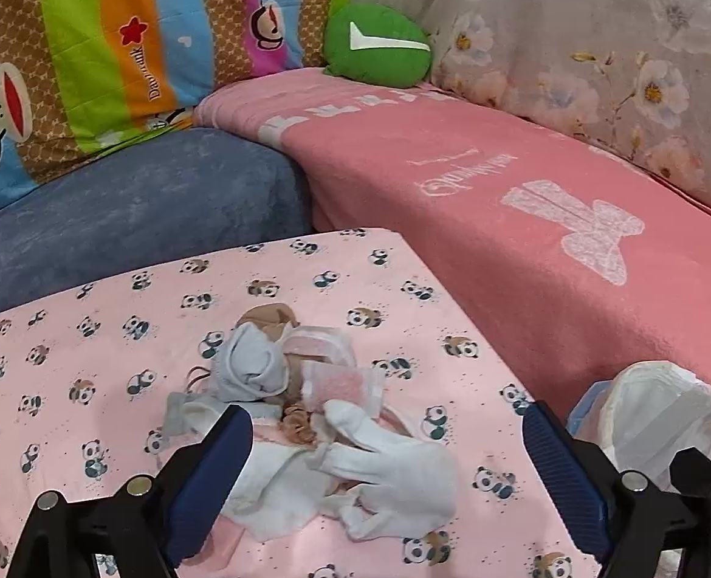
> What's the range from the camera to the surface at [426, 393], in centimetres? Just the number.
31.3
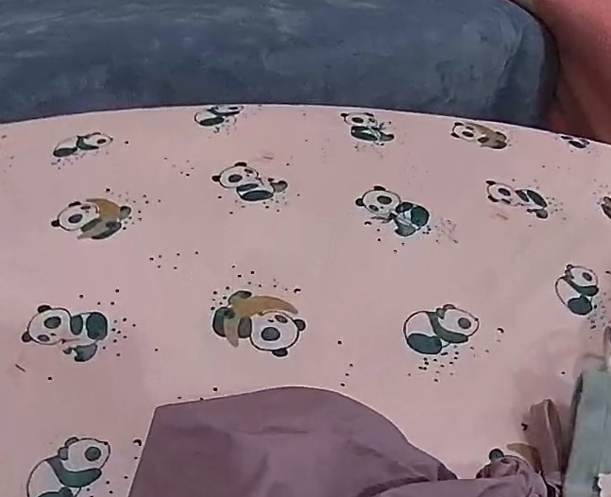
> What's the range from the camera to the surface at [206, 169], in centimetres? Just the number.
28.9
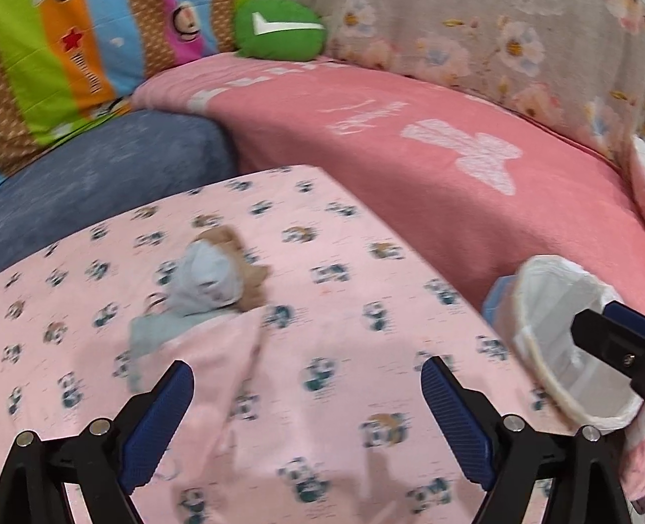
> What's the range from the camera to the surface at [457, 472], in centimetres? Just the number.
17.9
